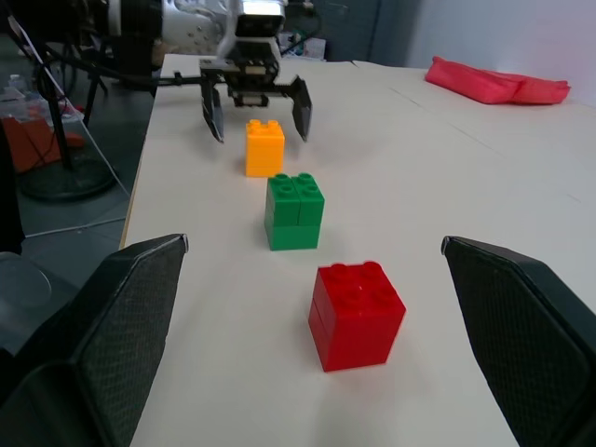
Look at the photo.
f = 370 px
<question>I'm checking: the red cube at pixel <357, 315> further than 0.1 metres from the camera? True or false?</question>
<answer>True</answer>
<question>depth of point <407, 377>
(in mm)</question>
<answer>About 163 millimetres</answer>
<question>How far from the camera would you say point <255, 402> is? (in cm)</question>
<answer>About 14.7 centimetres</answer>
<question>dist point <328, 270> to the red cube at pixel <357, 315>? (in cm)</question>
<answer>About 2.6 centimetres</answer>
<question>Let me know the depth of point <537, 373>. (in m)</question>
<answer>About 0.064 metres</answer>
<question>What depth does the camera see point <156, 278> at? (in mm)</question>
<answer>About 81 millimetres</answer>
